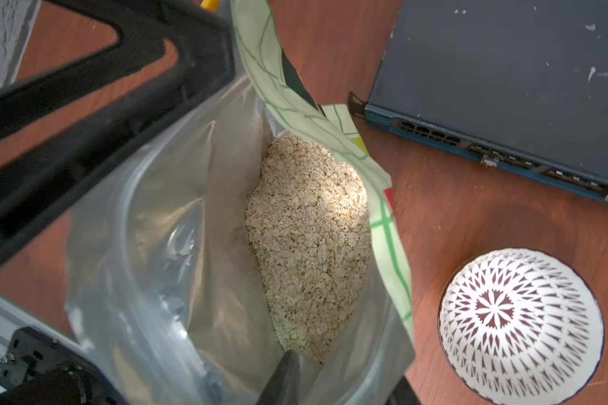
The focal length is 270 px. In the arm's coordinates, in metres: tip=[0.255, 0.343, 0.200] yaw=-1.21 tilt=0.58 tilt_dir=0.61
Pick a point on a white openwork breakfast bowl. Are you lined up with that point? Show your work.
White openwork breakfast bowl: pixel (521, 321)
Where the gripper would land: (369, 285)
Offset right in the picture ≈ 0.136 m
Offset up in the picture ≈ -0.024 m
Picture right, in the arm's axes = (cos(yaw), sin(yaw)) = (cos(-1.21), sin(-1.21)) = (0.353, -0.936)
Picture up, in the arm's axes = (-sin(yaw), cos(yaw)) = (0.936, 0.353)
Move = offset right × picture right + offset up × picture up = 0.136 × (0.353, -0.936) + (-0.024) × (0.936, 0.353) = (0.026, -0.136) m
Target = tip + move = (0.255, 0.343) + (0.026, -0.136) = (0.281, 0.207) m
Distance to move = √(0.026² + (-0.136)²) = 0.138 m
Lined up (within 0.02 m)? 0.138 ≥ 0.02, so no
